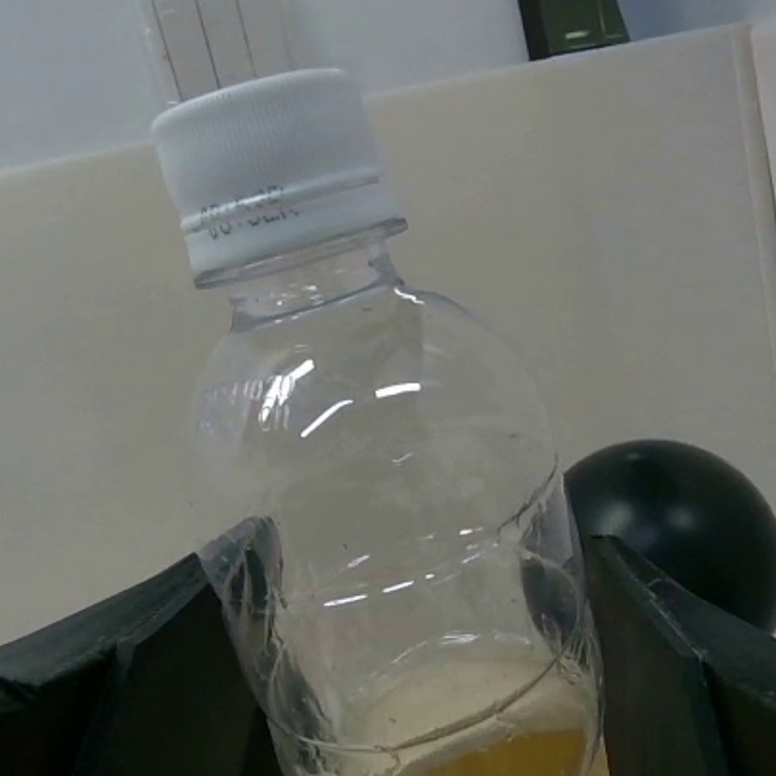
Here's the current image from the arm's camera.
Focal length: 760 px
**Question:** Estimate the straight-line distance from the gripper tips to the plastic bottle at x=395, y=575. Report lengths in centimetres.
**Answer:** 3.3

